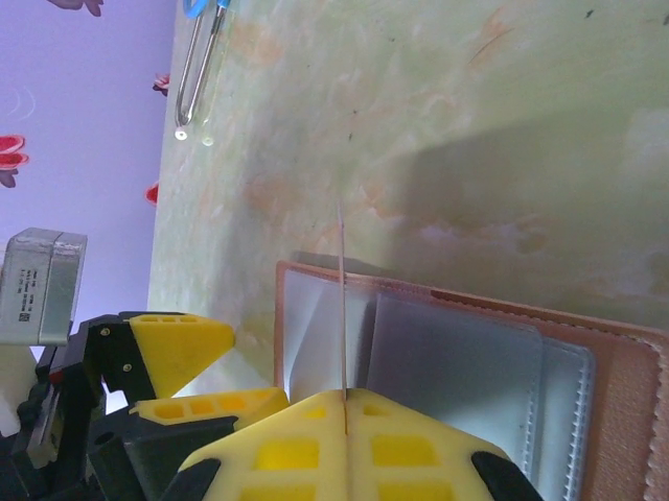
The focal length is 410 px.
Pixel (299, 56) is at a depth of 22 cm.
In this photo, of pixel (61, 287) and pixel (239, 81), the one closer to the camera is pixel (61, 287).
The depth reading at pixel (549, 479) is 8 cm.
